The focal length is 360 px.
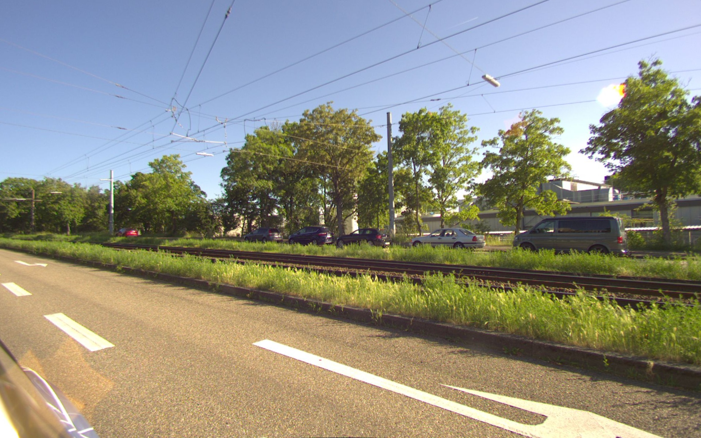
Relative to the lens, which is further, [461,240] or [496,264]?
[461,240]

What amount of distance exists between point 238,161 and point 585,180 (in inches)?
1921

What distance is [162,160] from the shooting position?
187ft

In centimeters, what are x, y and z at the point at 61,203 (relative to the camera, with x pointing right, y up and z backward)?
(-5529, 277, -7110)

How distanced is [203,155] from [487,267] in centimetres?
2933

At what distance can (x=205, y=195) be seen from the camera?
6206cm

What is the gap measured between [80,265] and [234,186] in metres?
28.4

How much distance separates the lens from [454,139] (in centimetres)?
3379

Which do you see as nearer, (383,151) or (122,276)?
(122,276)

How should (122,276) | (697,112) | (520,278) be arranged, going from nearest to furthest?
1. (520,278)
2. (122,276)
3. (697,112)

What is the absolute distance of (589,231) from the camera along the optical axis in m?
16.4

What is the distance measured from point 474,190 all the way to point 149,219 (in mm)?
56235

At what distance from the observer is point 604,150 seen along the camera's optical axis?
2166cm

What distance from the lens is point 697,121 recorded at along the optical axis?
19.2m

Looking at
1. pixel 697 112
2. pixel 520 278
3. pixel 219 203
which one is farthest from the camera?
pixel 219 203

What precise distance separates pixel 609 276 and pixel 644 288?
64.2 inches

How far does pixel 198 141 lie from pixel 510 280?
15972 millimetres

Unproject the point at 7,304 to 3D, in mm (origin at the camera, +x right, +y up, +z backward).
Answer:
(-6770, -1685, -7312)

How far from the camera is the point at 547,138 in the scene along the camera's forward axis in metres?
26.3

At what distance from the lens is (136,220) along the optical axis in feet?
219

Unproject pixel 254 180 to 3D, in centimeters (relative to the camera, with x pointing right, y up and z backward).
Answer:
(-969, 383, -3904)

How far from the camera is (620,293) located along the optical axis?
7.13 m

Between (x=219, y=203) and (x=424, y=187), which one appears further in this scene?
(x=219, y=203)
